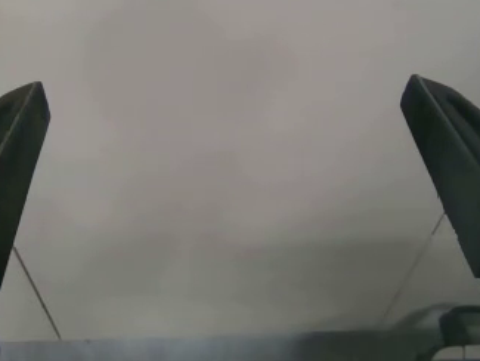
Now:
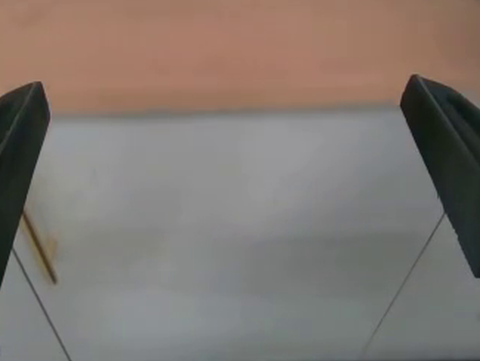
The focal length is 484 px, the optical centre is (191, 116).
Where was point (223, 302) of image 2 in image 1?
[227, 176]
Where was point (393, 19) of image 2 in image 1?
out of view
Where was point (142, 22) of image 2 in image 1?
out of view
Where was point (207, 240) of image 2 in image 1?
[201, 5]
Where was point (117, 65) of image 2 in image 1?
out of view
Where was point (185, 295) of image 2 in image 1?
[169, 158]
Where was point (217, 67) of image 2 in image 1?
out of view
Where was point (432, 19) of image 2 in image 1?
out of view
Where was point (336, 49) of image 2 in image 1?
out of view
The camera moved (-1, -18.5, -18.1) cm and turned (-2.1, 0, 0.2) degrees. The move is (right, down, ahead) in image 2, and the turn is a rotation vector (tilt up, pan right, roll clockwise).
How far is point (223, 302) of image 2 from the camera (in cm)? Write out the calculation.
Same point in image 1: (227, 176)
Lens distortion: small
With the camera's turn undone = (227, 176) rotated by (2.1, 0, -0.2) degrees = (227, 158)
Disparity in y = 158 - 302 = -144 px
Pixels from centre = 158 - 116 = 42 px
Depth = (focal length * move down - pixels from centre * move ahead) / disparity = (484 * (-18.5) - 42 * (-18.1)) / (-144) = (-8954 - (-760.2)) / (-144) = -8193.8 / (-144) = 56.9 cm
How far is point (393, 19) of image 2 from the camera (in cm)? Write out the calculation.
Same point in image 1: out of view, so can't triangulate
Depth by eye: about 33.3 cm
